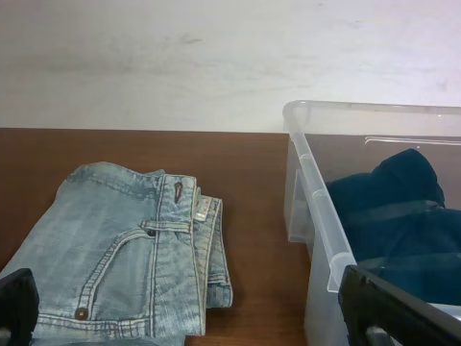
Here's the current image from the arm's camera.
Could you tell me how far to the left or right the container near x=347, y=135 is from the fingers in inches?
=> Right 7.1 inches
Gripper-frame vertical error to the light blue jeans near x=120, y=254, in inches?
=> Down 5.0 inches
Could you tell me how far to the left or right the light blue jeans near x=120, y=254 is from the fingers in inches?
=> Left 2.6 inches
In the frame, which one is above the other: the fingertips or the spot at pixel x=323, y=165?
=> The spot at pixel x=323, y=165
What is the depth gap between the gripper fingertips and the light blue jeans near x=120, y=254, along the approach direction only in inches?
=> 6.3 inches
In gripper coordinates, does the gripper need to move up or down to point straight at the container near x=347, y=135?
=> Down
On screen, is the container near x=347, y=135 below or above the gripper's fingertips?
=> Above
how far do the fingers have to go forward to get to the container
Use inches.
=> 10.7 inches
